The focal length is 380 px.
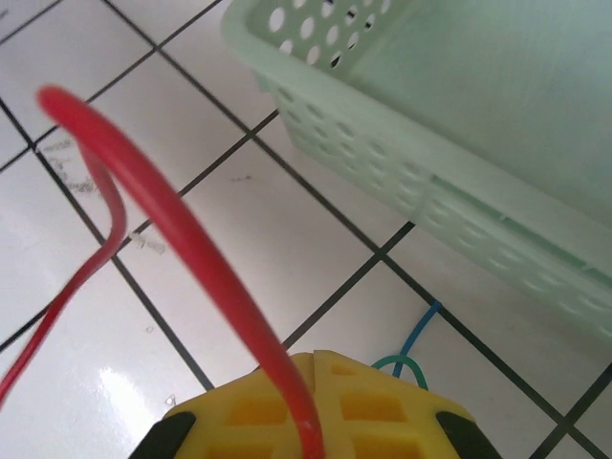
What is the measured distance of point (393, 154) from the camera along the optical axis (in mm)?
133

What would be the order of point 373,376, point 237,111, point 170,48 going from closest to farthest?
point 373,376 < point 237,111 < point 170,48

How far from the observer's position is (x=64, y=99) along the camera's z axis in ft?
0.128

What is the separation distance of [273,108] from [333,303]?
11.7 cm

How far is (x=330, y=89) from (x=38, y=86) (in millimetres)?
236

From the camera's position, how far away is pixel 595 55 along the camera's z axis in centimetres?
19.8

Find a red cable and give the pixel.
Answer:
[192, 240]

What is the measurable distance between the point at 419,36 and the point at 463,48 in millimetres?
26

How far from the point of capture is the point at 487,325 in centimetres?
16.4

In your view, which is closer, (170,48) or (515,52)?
(515,52)

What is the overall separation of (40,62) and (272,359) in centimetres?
30.9

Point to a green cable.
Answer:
[414,367]

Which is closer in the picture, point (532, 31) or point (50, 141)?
point (532, 31)

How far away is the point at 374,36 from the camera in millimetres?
212

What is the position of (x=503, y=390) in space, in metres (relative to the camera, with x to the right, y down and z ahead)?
(0.082, 0.065, 0.155)

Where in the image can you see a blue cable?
(418,329)

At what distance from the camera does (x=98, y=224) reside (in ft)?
0.682

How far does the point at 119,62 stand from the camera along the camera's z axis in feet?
0.811

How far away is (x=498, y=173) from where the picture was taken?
0.099 meters

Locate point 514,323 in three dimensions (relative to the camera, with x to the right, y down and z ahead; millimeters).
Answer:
(91, 39, 162)
